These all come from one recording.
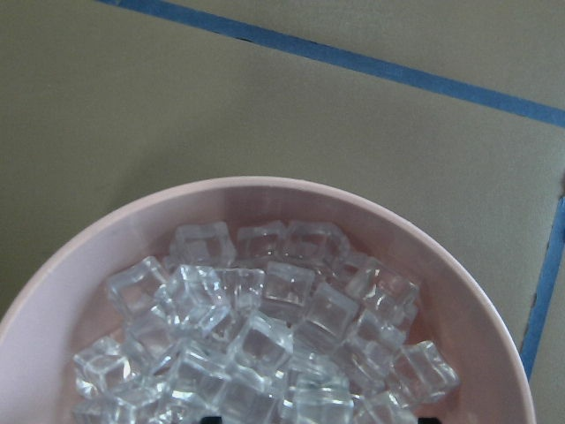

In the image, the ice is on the left.
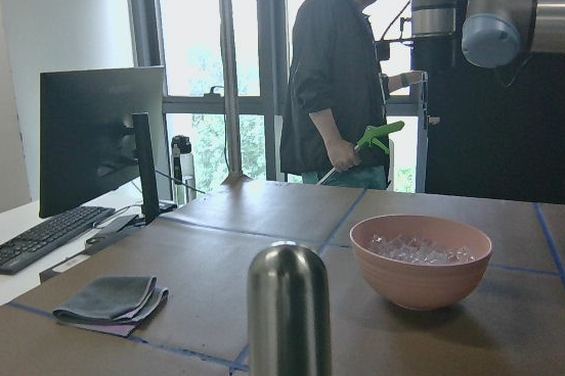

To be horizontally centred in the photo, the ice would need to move left.
